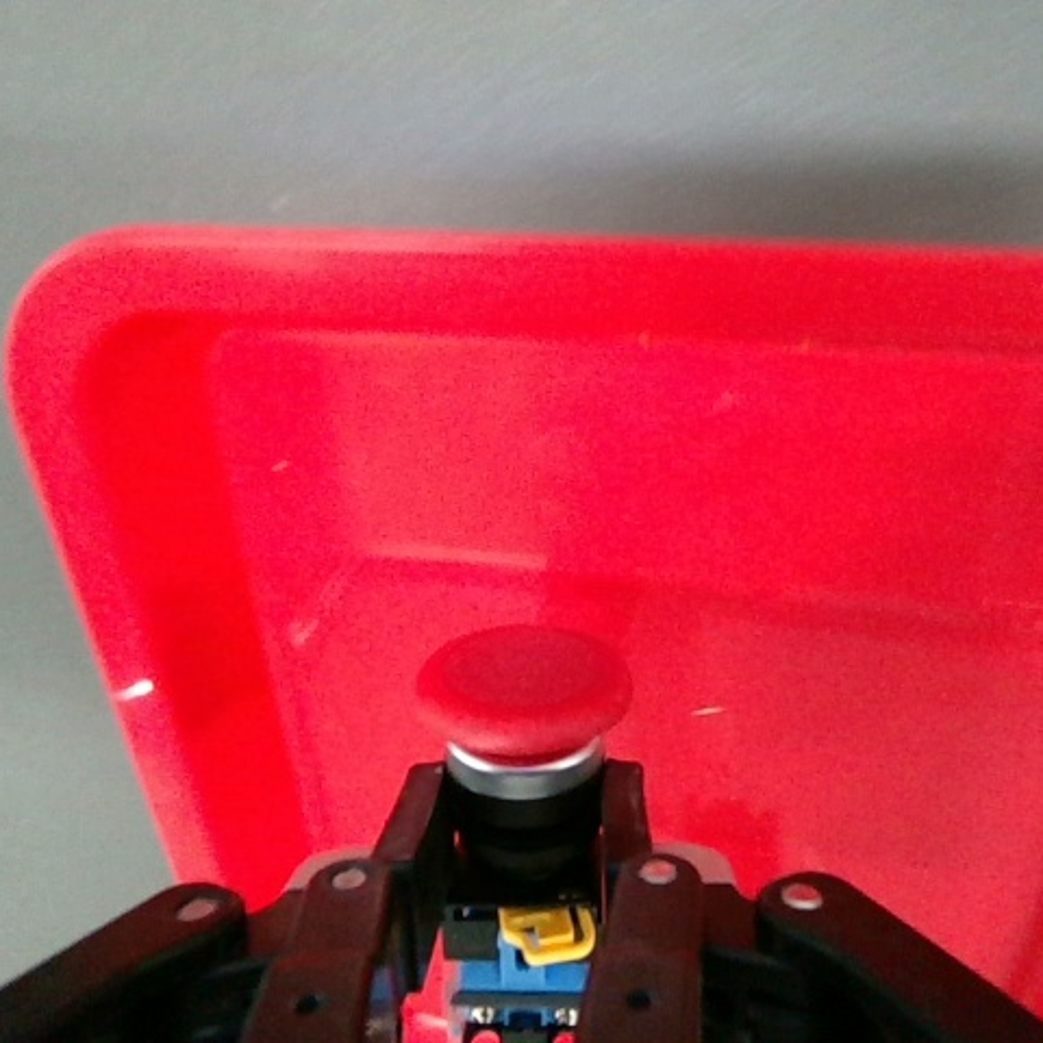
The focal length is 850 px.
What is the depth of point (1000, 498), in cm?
16.9
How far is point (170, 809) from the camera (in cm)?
21.3
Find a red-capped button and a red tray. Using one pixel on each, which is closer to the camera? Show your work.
Red-capped button: at (518, 694), depth ≈ 14.1 cm
Red tray: at (909, 520), depth ≈ 17.4 cm
Compare the depths: 14.1 < 17.4
Closer: red-capped button
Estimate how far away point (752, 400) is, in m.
0.166
